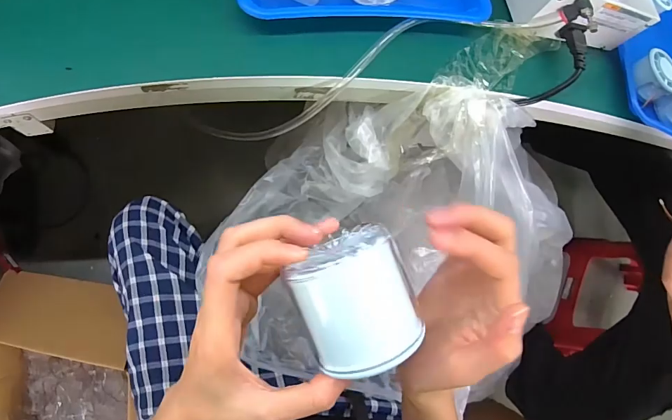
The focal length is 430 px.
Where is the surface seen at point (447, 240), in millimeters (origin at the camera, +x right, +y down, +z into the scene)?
(52, 13, 196)

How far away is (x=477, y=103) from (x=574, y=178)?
3.639 feet

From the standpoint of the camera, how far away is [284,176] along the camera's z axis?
49.3cm

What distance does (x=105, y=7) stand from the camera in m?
0.38

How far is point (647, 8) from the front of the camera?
1.161 ft

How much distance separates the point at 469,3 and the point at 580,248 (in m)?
1.03

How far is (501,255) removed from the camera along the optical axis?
19.8 cm

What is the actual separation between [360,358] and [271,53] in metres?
0.30

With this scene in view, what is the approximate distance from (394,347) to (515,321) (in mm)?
59

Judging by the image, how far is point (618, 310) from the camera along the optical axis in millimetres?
1237

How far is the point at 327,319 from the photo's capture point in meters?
0.19

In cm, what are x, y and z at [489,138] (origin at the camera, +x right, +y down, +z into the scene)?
(16.0, -7.8, 43.0)

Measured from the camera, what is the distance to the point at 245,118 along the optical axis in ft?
3.52

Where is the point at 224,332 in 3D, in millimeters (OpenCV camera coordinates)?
(-52, 57, 191)

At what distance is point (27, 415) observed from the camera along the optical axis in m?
0.74

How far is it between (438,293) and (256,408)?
0.436ft

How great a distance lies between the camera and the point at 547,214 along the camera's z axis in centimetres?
50.3
